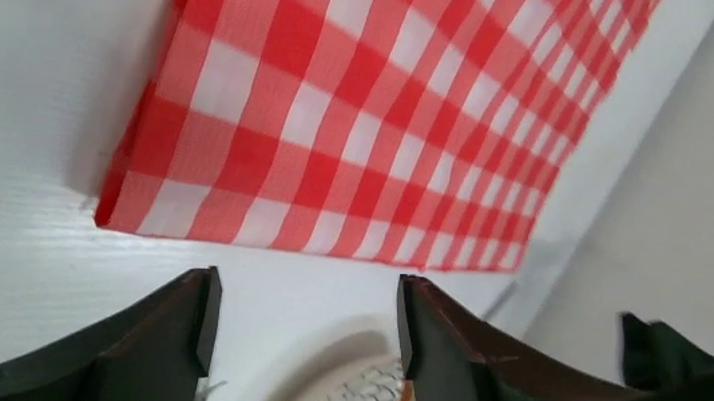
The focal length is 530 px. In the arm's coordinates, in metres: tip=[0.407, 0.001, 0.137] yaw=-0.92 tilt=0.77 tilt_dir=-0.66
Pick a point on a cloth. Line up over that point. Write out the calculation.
Cloth: at (407, 74)
Going straight down, the gripper lands at: (105, 120)
Offset right in the picture ≈ 0.182 m
Offset up in the picture ≈ -0.030 m (measured in the arm's xy plane; from this camera angle, the point appears above the landing spot)
Picture right, in the arm's axes = (cos(yaw), sin(yaw)) = (cos(-0.92), sin(-0.92)) = (0.606, -0.796)
Picture up, in the arm's axes = (-sin(yaw), cos(yaw)) = (0.796, 0.606)
Move = offset right × picture right + offset up × picture up = 0.182 × (0.606, -0.796) + (-0.030) × (0.796, 0.606) = (0.086, -0.163) m
Target = tip + move = (0.407, 0.001) + (0.086, -0.163) = (0.493, -0.162) m
Length of the move = √(0.086² + (-0.163)²) = 0.184 m
Lined up to begin with (within 0.02 m)? 0.184 ≥ 0.02, so no
